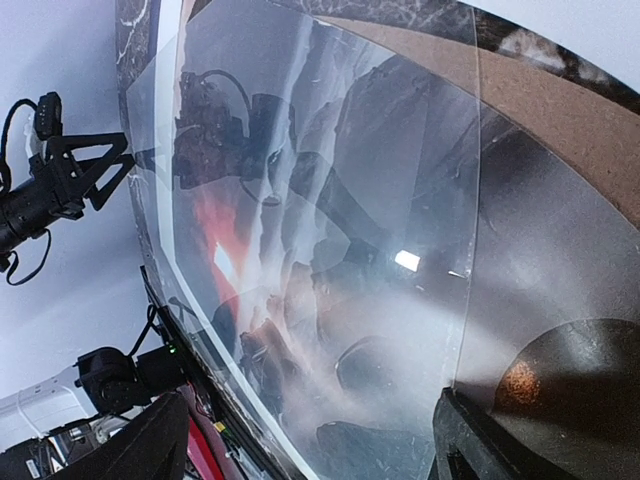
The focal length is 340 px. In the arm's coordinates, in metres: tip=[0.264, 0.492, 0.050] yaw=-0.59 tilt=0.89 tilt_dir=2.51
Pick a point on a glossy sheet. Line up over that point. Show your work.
Glossy sheet: at (307, 174)
Going straight down, the gripper lands at: (384, 365)
Error right in the image ≈ -0.041 m
Error up in the image ≈ 0.059 m
Image right, in the arm's axes = (cos(yaw), sin(yaw)) = (cos(-0.59), sin(-0.59)) = (0.831, -0.556)
Image up, in the arm's axes = (-sin(yaw), cos(yaw)) = (0.556, 0.831)
Move = error right × image right + error up × image up = -0.041 × (0.831, -0.556) + 0.059 × (0.556, 0.831) = (-0.001, 0.072) m
New position = tip + move = (0.264, 0.492) + (-0.001, 0.072) = (0.263, 0.564) m
Distance to move = √((-0.001)² + 0.072²) = 0.072 m
Lined up before the move (within 0.02 m)? 0.072 ≥ 0.02, so no
